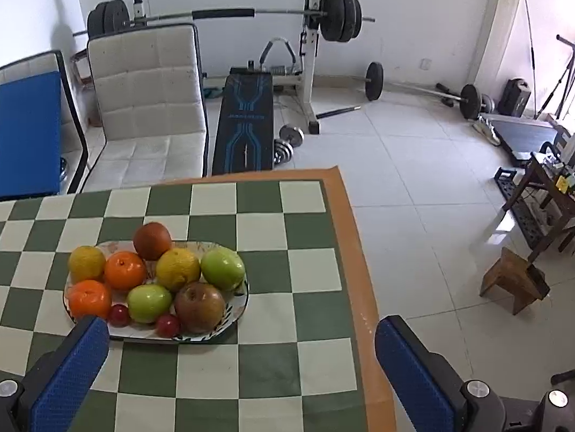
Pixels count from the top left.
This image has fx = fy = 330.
Would the robot find the dark red apple near [199, 306] too wide for its fingers, which open to 13 cm? Return JSON.
Answer:
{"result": false}
From the dark red apple near [199, 306], in which camera directions and by how much does the green fruit near [149, 301] lie? Left/right, up/down, forward/back please. Give it in cm. Use signs: + is right and down and forward. Return JSON.
Answer:
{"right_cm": -6.7, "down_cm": 0.0, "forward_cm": 1.5}
